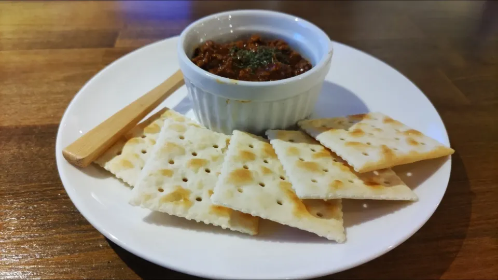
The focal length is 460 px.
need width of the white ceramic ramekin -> 2.7 inches
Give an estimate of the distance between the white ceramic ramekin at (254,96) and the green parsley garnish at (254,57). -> 1.2 inches
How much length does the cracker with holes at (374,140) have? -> 2.7 inches
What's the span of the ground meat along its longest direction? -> 2.3 inches
